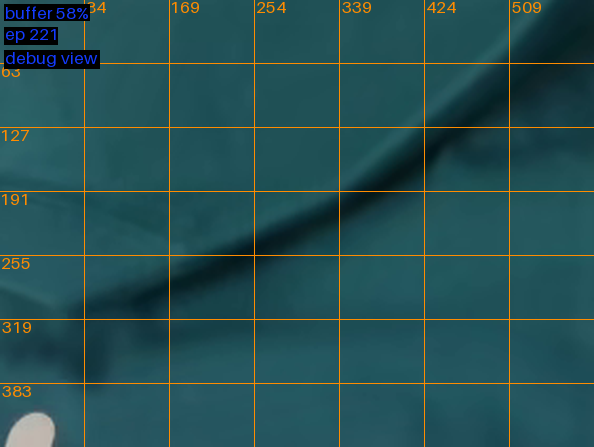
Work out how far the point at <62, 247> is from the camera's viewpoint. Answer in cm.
31.3 centimeters.
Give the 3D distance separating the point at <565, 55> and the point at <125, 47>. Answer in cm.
12.2 centimeters.
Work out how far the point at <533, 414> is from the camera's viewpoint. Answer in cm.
24.4 centimeters.
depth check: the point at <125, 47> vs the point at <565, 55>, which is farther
The point at <125, 47>.
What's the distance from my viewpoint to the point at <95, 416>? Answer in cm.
28.6 centimeters.
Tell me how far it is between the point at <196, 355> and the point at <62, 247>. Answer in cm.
5.2 centimeters.
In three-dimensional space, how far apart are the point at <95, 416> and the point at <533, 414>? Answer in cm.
9.9 centimeters.
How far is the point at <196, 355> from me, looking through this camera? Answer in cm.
28.2 centimeters.
